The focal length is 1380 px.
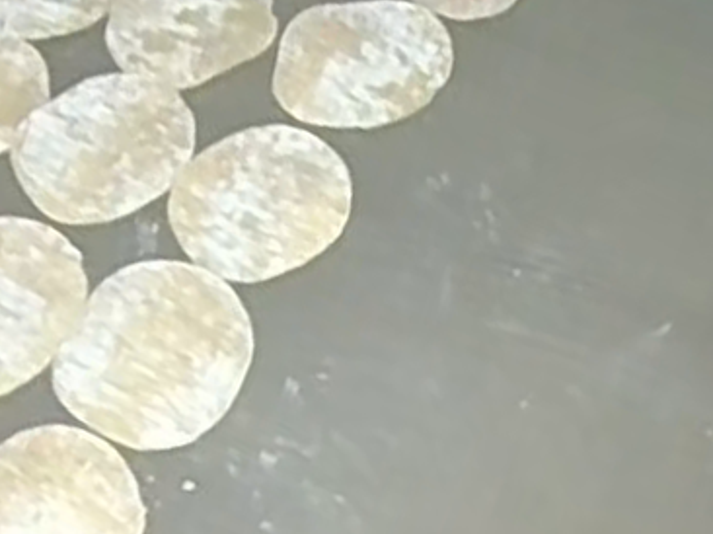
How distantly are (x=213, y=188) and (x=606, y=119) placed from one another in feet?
0.615

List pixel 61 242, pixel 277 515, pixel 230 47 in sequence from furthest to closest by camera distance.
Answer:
pixel 230 47, pixel 61 242, pixel 277 515

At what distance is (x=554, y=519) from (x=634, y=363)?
3.21 inches

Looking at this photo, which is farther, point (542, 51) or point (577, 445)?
point (542, 51)

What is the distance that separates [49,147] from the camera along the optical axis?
2.069 ft

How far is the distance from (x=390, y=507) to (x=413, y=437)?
0.104 feet

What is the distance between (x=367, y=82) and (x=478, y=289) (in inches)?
4.73

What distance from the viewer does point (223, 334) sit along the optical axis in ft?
1.900

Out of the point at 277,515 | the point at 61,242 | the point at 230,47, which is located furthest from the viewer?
the point at 230,47

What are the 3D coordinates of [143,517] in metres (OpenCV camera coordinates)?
(-0.083, 0.097, 0.536)

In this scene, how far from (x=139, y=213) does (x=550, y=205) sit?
18.5 centimetres

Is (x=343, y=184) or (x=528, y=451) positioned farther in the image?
(x=343, y=184)

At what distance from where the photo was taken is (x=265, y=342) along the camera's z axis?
57.8cm

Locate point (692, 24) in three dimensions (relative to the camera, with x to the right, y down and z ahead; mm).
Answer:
(166, -120, 680)

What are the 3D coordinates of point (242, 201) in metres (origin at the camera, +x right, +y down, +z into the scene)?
(-0.051, -0.029, 0.614)

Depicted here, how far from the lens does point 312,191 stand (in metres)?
0.619

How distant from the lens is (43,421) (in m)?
0.558

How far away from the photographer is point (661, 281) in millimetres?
603

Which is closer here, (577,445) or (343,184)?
(577,445)

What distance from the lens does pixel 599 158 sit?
2.088 ft

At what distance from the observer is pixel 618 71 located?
662 millimetres

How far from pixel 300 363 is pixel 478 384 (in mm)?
74

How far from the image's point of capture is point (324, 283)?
23.34 inches
